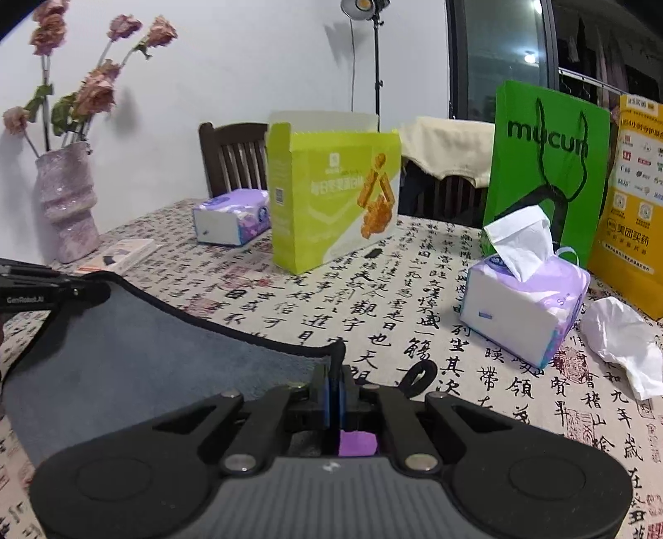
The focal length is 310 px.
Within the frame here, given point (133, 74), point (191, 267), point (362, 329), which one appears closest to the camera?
point (362, 329)

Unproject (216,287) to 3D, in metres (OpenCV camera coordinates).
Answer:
(-0.141, -0.013, 0.353)

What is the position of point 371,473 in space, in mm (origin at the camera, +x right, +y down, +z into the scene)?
(7, 34, 53)

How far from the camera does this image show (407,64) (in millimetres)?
1307

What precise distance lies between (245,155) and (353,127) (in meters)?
0.747

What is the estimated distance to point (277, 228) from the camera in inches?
14.33

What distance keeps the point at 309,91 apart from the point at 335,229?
123.1 centimetres

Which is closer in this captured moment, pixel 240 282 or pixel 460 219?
pixel 240 282

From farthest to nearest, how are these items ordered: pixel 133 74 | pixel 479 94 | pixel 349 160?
pixel 479 94 → pixel 133 74 → pixel 349 160

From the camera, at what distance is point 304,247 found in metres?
0.364

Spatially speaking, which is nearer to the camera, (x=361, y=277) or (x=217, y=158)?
(x=361, y=277)

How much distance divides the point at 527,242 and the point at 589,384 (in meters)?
0.143

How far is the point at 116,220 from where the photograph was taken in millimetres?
641

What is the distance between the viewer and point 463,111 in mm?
1455

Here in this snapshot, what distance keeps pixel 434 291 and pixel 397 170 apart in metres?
0.210

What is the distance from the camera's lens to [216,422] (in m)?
0.069

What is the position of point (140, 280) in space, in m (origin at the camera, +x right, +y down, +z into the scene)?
(-0.276, -0.026, 0.379)

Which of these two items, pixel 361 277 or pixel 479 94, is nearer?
pixel 361 277

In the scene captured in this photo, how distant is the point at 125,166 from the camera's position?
0.617 metres

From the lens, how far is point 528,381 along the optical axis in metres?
0.211

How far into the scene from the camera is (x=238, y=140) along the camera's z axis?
36.13 inches

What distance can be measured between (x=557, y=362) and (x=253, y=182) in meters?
1.066

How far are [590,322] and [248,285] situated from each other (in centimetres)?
39.1
